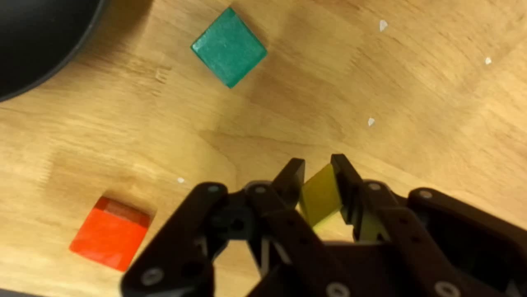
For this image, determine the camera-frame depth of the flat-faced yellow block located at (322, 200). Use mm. 152 mm
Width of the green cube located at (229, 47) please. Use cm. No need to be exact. 3 cm
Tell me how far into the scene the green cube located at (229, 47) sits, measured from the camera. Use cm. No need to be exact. 18 cm
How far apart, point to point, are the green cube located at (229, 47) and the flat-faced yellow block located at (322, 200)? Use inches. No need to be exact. 4 in
